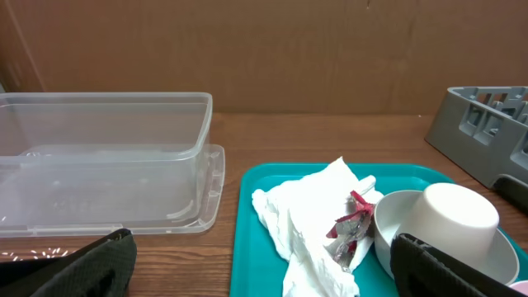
**Question:** In this image, would the teal tray located at (259, 266) be right or left of the white cup?
(A) right
(B) left
**Answer:** B

**Question:** On the screen, to get to the teal tray located at (259, 266), which vertical direction does the white cup need to take?
(A) up
(B) down
**Answer:** B

